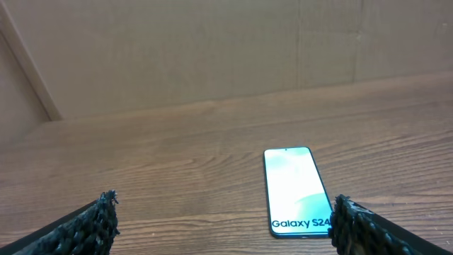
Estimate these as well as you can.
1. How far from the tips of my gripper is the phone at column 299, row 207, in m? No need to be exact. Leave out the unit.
0.21
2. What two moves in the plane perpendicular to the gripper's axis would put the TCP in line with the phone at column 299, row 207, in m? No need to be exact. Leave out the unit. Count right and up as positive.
(0.09, -0.14)
